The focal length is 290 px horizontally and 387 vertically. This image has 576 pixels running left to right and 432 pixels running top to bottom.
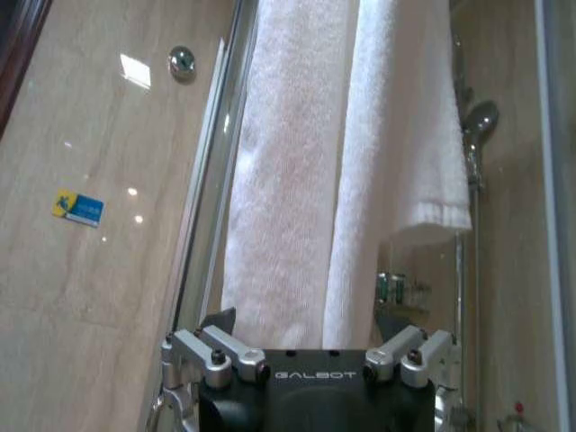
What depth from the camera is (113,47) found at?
975 mm

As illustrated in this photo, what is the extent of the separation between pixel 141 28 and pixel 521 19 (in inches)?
49.44

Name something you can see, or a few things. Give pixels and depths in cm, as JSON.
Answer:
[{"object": "hanging white towel", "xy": [306, 163], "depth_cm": 28.0}]

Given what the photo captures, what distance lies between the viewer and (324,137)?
28.8 cm

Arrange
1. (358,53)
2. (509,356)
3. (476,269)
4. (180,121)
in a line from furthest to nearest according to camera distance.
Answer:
(180,121)
(476,269)
(509,356)
(358,53)

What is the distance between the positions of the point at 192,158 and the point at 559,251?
106.6cm

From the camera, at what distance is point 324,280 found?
0.263 metres

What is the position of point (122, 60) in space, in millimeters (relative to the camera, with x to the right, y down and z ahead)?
(-567, -405, 979)

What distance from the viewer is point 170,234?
0.946 m

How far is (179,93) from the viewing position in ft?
3.390

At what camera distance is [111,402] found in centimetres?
81.7

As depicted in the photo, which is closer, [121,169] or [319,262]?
[319,262]

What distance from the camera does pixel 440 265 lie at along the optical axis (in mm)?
1026

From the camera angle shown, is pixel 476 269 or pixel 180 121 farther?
pixel 180 121

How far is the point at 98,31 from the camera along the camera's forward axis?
3.162 feet

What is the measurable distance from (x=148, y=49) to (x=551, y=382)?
1363 mm

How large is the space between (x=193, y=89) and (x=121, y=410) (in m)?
0.804

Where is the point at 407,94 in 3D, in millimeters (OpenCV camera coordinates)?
(116, -96, 295)
